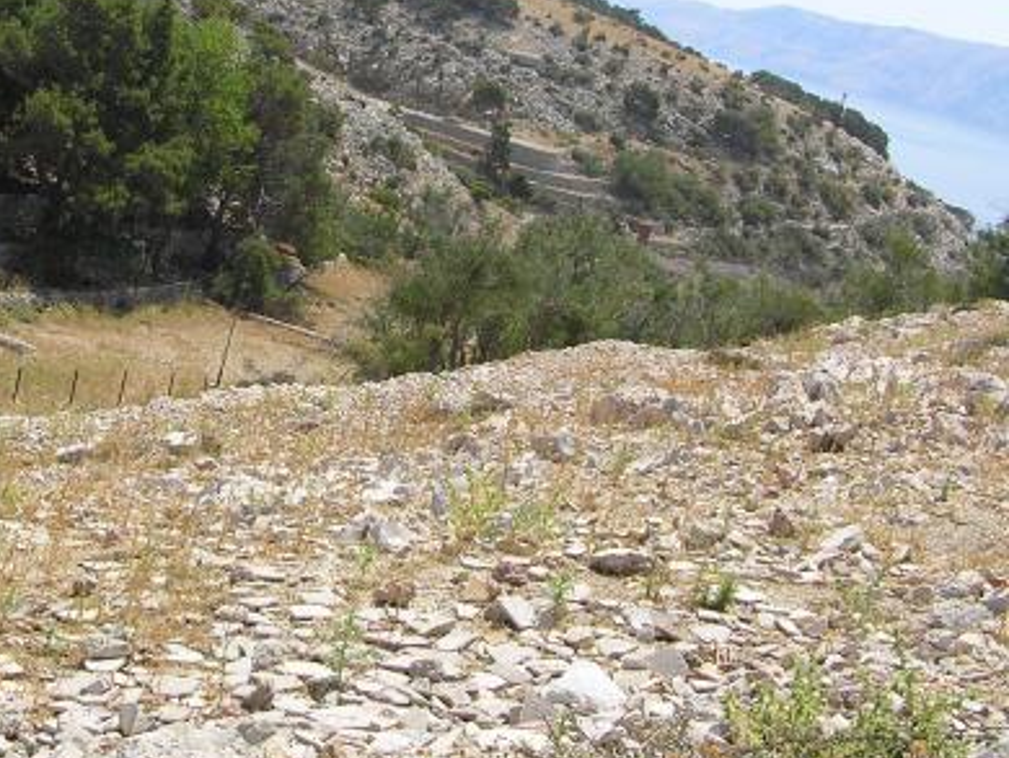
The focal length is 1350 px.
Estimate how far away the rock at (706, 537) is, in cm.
1075.0
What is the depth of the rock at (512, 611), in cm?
882.0
